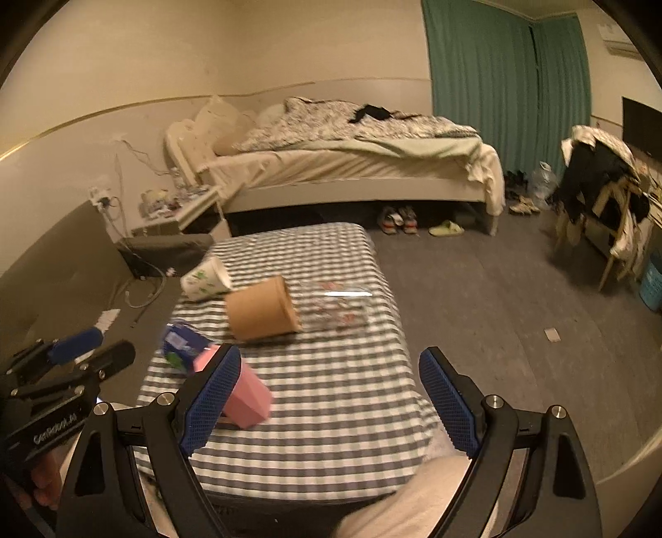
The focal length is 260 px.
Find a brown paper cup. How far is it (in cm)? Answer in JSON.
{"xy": [260, 311], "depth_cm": 32.5}
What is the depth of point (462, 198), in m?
1.364
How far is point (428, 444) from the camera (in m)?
0.221
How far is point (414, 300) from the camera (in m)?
1.111
